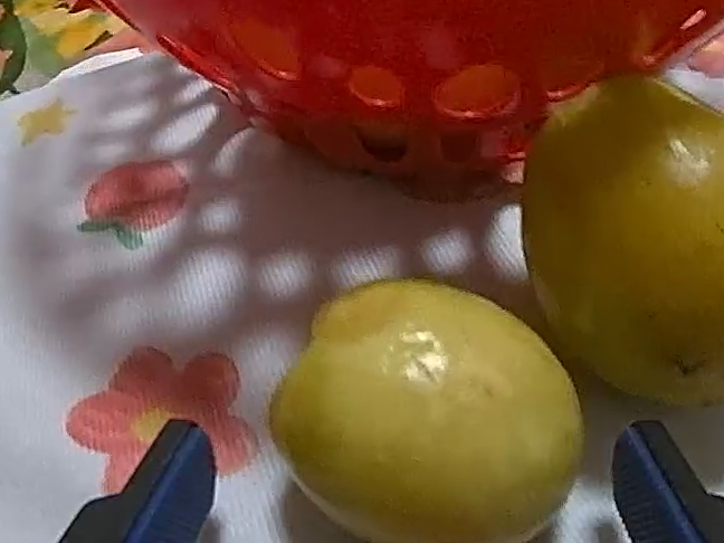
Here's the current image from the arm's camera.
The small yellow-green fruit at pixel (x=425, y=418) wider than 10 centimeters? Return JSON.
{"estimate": false}
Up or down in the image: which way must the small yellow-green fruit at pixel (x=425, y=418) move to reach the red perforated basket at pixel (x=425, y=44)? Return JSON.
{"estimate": "up"}
